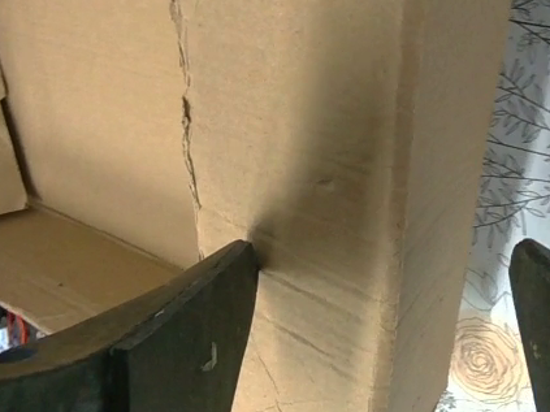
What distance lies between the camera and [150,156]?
0.25m

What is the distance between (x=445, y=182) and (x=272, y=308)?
5.9cm

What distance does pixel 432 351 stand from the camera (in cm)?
16.1

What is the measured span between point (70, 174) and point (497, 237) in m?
0.21

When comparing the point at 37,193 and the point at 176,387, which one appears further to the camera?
the point at 37,193

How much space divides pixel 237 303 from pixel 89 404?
63mm

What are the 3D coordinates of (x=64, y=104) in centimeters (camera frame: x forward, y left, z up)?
(28.2, 9.5, 4.7)

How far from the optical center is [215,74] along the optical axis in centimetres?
14.4

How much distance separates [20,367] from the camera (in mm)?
75

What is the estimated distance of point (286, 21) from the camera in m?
0.12

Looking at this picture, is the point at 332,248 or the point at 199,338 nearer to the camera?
the point at 199,338

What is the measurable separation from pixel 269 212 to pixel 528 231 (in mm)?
109

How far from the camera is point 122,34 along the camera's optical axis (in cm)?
23.6

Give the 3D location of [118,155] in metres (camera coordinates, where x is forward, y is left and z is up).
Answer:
(0.267, 0.067, 0.023)

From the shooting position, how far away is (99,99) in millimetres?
262

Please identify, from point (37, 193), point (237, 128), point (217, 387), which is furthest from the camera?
point (37, 193)

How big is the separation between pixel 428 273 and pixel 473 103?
0.147ft

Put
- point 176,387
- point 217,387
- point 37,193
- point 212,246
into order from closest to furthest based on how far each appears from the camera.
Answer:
point 176,387 → point 217,387 → point 212,246 → point 37,193

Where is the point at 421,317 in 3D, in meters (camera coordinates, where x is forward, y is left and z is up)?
(0.146, -0.039, -0.030)

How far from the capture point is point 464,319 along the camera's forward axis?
0.23m

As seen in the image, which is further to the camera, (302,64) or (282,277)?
(282,277)

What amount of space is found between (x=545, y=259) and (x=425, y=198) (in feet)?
0.10

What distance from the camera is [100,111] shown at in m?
0.27
